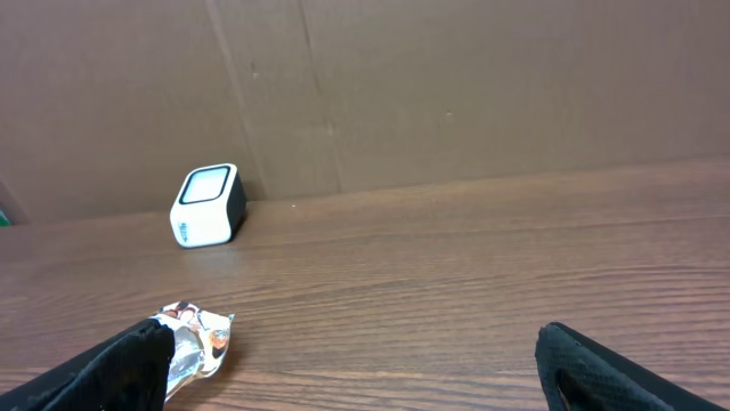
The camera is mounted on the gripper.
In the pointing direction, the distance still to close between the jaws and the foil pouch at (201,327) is 198 millimetres.
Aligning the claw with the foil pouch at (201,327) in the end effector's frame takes 154 millimetres to the left and 182 millimetres down.
